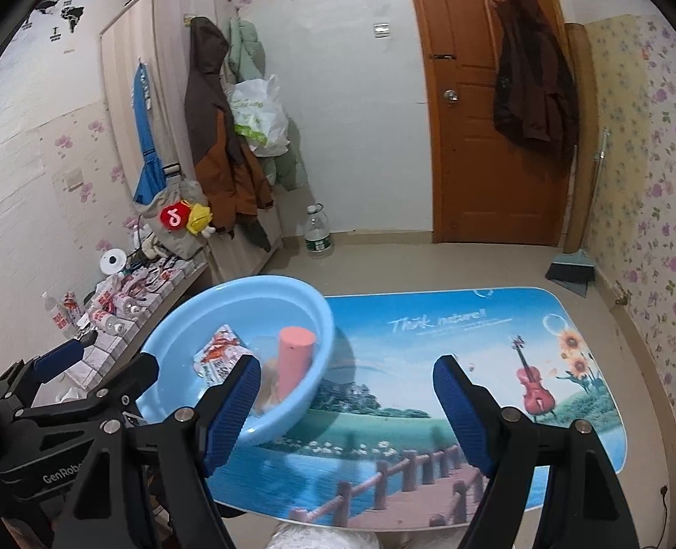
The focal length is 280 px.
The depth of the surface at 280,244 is 192 cm.
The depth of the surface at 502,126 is 113 cm.
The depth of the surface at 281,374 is 27 cm.
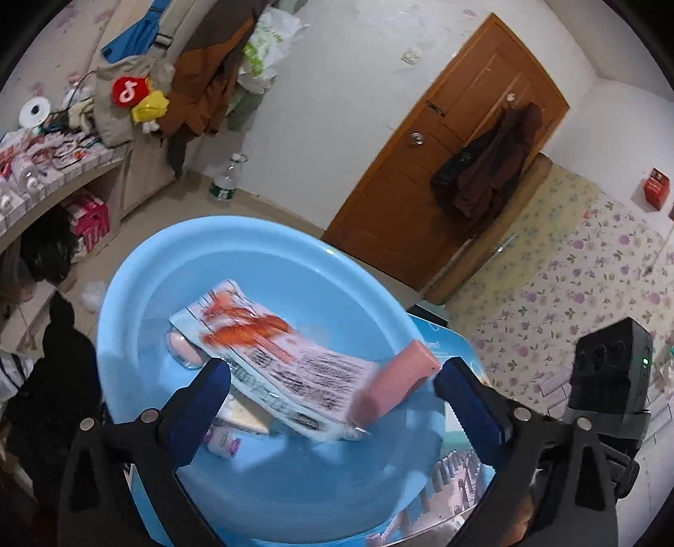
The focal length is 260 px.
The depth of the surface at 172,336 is 16 cm.
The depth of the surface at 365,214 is 164 cm.
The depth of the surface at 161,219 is 105 cm.
